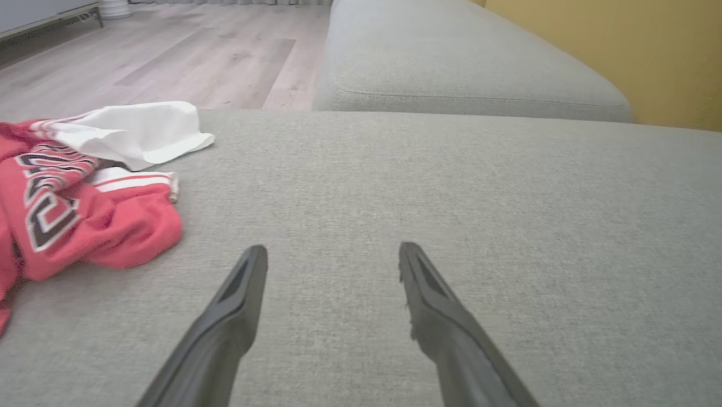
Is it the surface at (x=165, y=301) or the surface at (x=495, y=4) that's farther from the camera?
The surface at (x=495, y=4).
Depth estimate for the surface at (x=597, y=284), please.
19.9 cm.
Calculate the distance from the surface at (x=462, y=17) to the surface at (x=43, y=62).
214.9 cm.
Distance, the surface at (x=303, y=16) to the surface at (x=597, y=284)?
312.1 cm.
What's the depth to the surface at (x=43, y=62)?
166.8 cm.
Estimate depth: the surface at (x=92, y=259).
17.9 cm.
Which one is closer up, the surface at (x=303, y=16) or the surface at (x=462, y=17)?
The surface at (x=462, y=17).
